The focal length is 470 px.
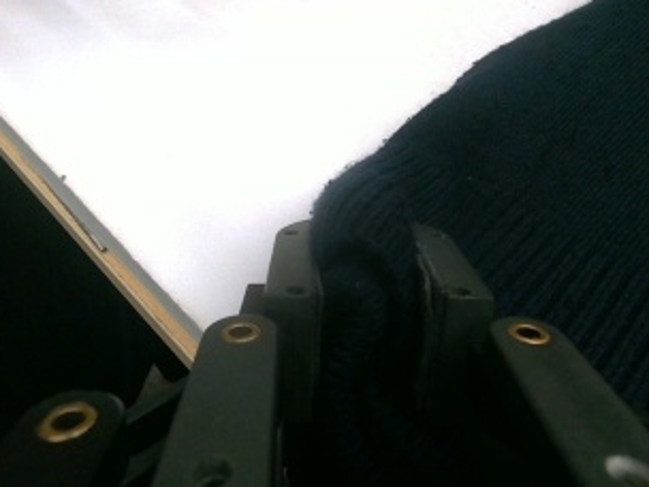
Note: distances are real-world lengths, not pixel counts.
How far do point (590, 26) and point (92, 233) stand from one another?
0.661 feet

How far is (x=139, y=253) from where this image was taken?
0.414 feet

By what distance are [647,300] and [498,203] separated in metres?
0.039

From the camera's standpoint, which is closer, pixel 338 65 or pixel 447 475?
pixel 447 475

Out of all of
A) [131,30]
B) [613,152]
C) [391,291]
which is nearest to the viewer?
[391,291]

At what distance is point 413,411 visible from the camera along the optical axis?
0.267 ft

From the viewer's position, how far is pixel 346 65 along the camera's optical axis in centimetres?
18.1

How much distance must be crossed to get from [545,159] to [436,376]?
0.295ft

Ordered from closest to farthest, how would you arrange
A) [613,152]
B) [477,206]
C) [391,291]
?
[391,291]
[477,206]
[613,152]

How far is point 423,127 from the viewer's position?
0.446 ft

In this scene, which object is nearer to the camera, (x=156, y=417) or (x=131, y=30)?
(x=156, y=417)

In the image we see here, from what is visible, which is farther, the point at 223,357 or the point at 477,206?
the point at 477,206

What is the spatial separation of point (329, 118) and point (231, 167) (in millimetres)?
41

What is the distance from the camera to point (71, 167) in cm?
14.0

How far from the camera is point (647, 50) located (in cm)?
18.5

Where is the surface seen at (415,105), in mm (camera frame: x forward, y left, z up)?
(172, -33, 51)

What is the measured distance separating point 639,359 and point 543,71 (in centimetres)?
11.4

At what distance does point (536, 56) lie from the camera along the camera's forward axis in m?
0.174

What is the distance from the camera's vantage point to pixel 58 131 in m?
0.147

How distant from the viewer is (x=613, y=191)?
13.4cm

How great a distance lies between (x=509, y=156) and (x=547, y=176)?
1.2cm

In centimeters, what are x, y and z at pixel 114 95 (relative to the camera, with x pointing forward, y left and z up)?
(15.9, 7.2, 5.1)

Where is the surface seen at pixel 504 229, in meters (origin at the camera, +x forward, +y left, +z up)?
(0.113, -0.044, 0.003)
